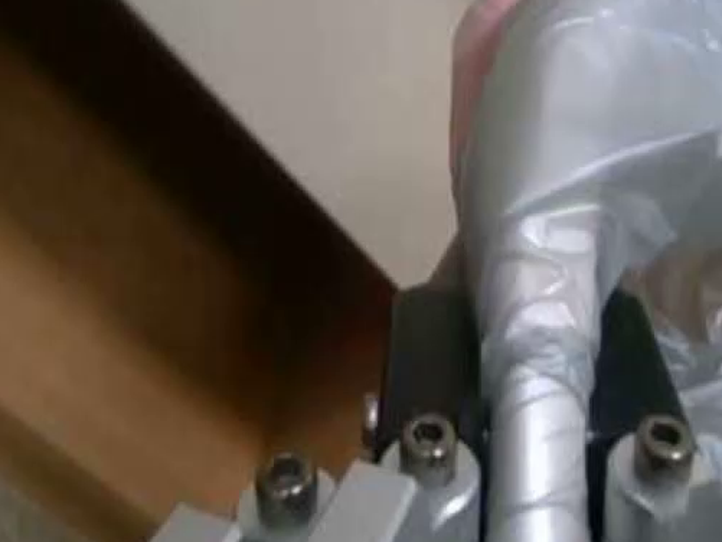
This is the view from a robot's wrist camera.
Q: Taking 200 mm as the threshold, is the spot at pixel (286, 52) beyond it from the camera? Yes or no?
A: Yes
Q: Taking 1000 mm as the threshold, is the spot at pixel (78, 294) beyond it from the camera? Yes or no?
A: No
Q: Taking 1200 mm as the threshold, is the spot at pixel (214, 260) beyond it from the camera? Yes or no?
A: No
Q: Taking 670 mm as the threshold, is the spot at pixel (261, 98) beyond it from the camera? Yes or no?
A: No
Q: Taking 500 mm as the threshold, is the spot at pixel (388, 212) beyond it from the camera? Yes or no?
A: No
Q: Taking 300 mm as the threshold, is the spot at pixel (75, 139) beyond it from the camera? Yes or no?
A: Yes
